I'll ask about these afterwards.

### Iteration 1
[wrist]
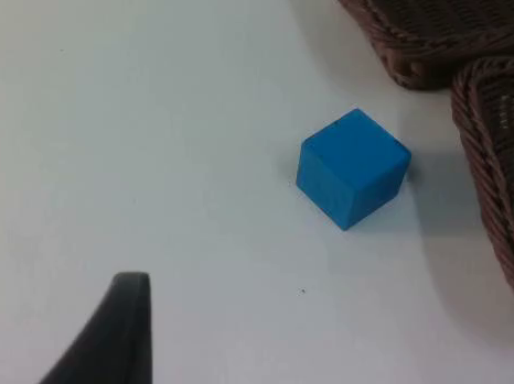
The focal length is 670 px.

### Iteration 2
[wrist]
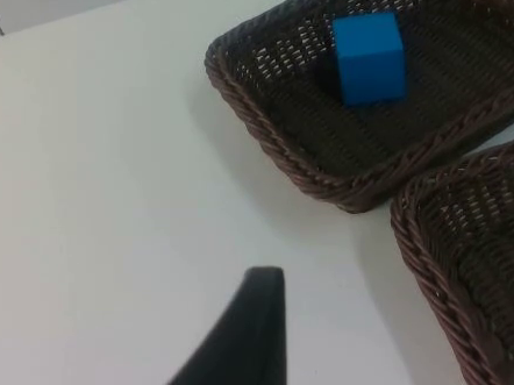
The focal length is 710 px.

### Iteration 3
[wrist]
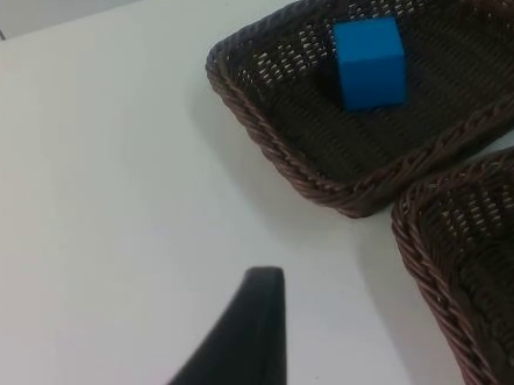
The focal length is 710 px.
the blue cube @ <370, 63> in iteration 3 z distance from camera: 529 mm
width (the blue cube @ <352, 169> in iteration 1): 67 mm
